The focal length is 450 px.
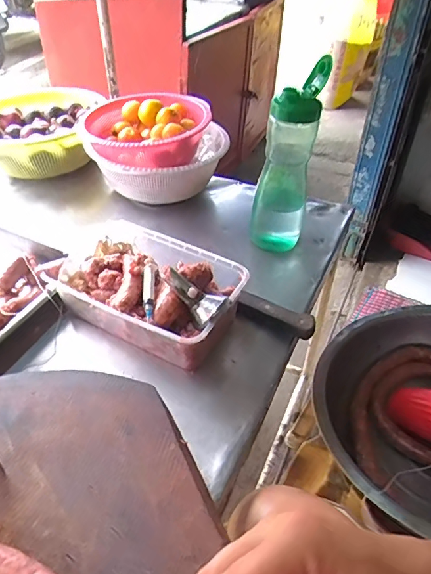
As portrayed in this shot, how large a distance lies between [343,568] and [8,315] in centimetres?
50.7

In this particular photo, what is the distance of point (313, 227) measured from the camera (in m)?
0.831

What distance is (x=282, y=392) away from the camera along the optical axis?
1.450 meters

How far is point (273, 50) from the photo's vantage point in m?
2.209

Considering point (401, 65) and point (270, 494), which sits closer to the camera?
point (270, 494)

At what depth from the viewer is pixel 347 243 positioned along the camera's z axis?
1827mm

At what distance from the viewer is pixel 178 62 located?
1.539m

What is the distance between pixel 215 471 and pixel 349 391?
1.303ft

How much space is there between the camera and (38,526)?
36.1cm

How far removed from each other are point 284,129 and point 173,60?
3.555 feet

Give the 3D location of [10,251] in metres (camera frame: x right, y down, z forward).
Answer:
(-0.340, -0.058, 0.749)

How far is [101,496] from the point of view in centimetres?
37.9

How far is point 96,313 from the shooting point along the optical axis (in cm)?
59.5

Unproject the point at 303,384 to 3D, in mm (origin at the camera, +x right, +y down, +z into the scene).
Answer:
(233, 259, 1199)

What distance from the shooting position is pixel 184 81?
155.7 centimetres

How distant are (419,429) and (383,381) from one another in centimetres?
11.9

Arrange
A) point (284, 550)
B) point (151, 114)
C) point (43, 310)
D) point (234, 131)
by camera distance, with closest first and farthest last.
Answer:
point (284, 550)
point (43, 310)
point (151, 114)
point (234, 131)

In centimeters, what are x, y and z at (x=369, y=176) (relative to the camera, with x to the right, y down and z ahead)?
(57.6, -41.1, 168.6)

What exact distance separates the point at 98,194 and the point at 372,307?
3.610 feet

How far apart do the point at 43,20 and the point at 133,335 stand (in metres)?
1.580

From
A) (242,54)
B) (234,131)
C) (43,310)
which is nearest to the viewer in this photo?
(43,310)

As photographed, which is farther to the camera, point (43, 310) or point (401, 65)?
point (401, 65)

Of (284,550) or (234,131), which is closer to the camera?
(284,550)
